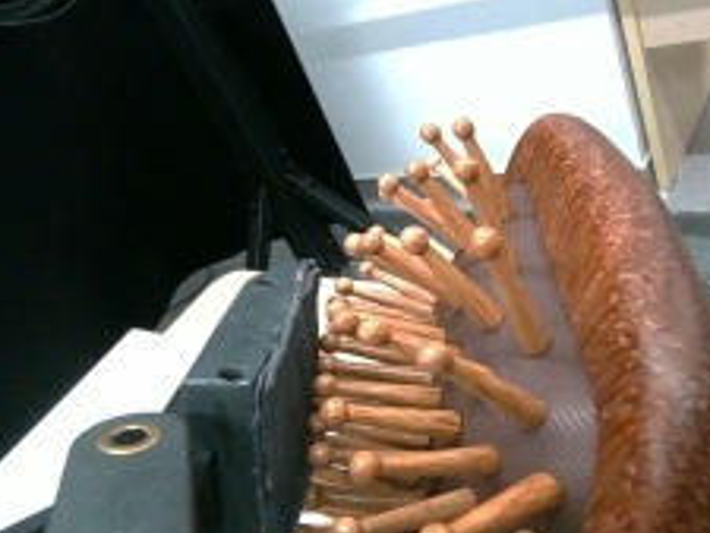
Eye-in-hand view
Question: how far between the point at (x=695, y=417) and the point at (x=629, y=127)
I need it in metres.
Answer: About 1.39 meters.

Question: Depth reading at the point at (x=667, y=443), in metres?
Answer: 0.06 meters or so.

Question: Am I right that the point at (x=695, y=417) is closer to the camera than the point at (x=58, y=152), or not?
Answer: yes

Question: The point at (x=124, y=313) is how far from the camera, in metres?
Answer: It's roughly 1.49 meters from the lens.

Question: Along the viewing direction, how far away is the point at (x=121, y=197), in metres?
Answer: Approximately 1.44 meters.

Question: Using depth, how far is the point at (x=124, y=313) from the point at (x=121, y=197), in metres?
Answer: Best guess: 0.25 meters.

